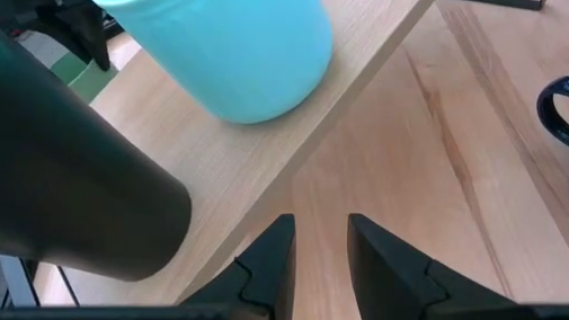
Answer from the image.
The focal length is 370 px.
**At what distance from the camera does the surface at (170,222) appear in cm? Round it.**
approximately 18 cm

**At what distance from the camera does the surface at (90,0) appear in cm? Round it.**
approximately 34 cm

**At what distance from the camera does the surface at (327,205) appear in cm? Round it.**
approximately 32 cm

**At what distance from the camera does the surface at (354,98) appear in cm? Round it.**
approximately 19 cm

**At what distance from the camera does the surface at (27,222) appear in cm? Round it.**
approximately 13 cm

